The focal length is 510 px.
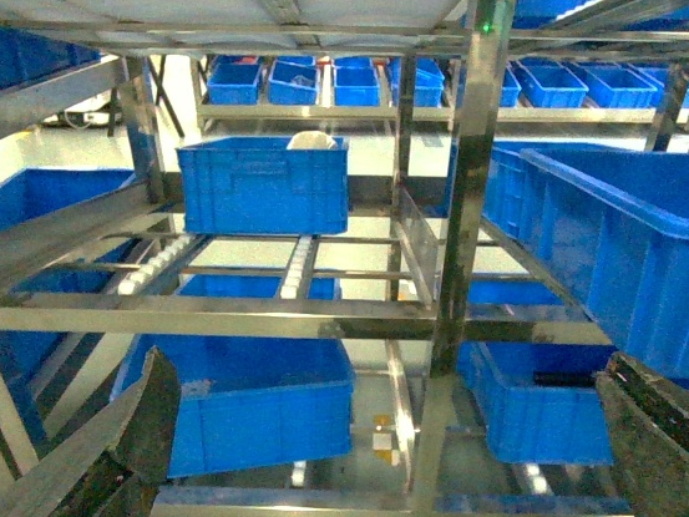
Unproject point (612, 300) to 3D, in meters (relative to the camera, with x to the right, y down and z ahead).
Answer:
(0.310, 0.049, 0.577)

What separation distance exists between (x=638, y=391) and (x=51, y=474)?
0.094 metres

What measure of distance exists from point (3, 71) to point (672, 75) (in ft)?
4.575

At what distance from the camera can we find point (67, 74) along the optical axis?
96.5cm

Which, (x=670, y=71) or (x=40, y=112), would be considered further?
(x=670, y=71)

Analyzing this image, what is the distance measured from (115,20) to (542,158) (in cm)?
65.5

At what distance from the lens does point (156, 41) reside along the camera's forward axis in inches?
35.31

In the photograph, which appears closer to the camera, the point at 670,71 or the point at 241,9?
the point at 241,9

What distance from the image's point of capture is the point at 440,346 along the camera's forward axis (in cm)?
67.5

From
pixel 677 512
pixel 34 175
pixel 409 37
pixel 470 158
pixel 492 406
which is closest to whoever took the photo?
pixel 677 512

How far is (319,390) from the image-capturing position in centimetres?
88.9

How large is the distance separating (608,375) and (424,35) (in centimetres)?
72.1

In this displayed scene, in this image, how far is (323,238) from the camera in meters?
1.043

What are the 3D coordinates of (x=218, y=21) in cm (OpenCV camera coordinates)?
(-17.2, -32.5, 69.1)

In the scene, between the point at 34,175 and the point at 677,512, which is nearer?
the point at 677,512

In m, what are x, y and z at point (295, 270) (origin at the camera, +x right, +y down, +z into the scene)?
(-0.077, 0.020, 0.801)

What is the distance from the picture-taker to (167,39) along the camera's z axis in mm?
874

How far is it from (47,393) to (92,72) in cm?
64.1

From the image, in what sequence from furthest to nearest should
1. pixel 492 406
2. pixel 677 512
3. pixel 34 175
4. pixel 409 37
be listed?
1. pixel 34 175
2. pixel 492 406
3. pixel 409 37
4. pixel 677 512

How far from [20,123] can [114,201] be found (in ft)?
0.933

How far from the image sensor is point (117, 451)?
78mm

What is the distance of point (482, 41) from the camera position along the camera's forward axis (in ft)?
1.646

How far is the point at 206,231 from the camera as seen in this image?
94.8 cm
